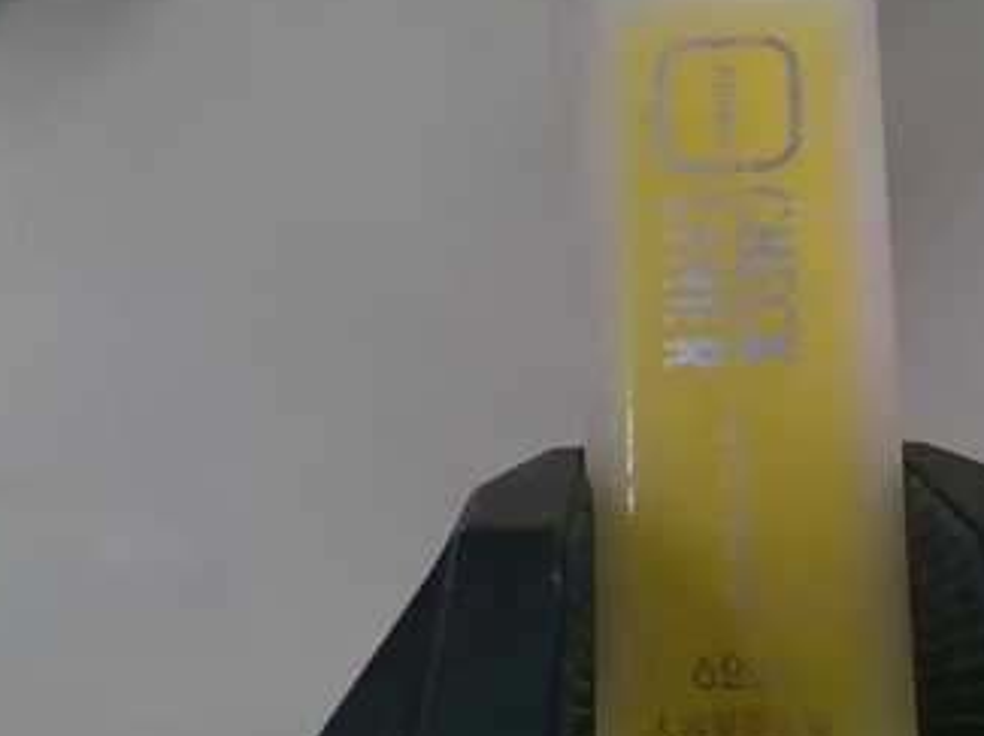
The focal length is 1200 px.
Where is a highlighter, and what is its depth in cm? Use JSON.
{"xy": [737, 243], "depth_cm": 8.9}
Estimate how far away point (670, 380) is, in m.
0.089
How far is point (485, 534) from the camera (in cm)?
7.7
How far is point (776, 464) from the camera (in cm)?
8.7
